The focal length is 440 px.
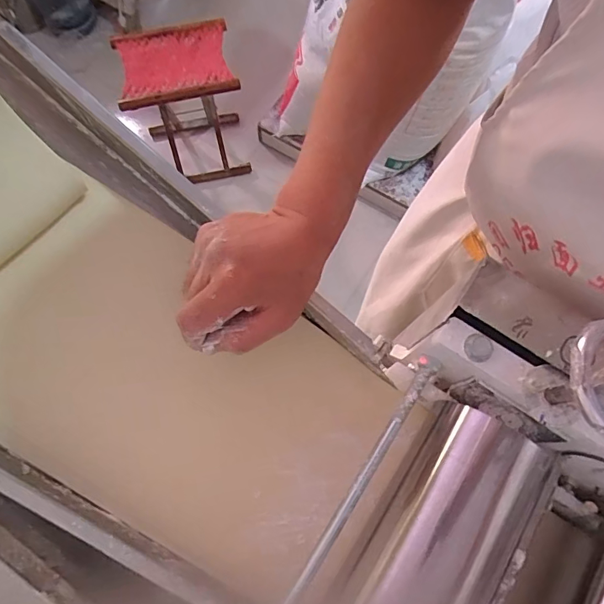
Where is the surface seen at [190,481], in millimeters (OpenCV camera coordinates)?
(-95, 154, 374)

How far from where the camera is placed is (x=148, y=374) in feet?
1.304

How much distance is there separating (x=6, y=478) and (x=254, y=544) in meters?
0.198

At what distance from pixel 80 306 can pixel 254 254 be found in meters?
0.187

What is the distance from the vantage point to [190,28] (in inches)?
52.03

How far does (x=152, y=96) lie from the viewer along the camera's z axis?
1.263 metres

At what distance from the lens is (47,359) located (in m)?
0.376

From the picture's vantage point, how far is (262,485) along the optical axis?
0.383m

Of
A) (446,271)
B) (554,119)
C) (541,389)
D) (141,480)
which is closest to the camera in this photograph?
(554,119)

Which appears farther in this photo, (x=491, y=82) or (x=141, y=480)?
(x=491, y=82)

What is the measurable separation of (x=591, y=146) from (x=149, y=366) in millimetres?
367

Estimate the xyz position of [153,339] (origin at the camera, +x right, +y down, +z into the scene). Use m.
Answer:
(-0.139, 0.035, 0.408)

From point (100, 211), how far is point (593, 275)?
1.331 ft

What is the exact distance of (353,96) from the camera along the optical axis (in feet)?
1.114

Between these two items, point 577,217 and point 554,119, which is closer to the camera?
point 554,119

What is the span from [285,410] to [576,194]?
0.284 m

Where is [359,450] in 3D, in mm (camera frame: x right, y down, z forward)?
(52, 135, 396)

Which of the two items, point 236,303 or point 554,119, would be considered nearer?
point 554,119

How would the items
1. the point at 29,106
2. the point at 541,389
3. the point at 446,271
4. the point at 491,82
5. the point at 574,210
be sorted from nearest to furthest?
the point at 574,210 < the point at 541,389 < the point at 29,106 < the point at 446,271 < the point at 491,82

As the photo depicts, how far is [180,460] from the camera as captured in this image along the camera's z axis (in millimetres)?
377

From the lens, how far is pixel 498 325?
323 mm

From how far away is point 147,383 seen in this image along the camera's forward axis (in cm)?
39.4

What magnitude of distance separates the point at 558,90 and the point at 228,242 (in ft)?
0.720
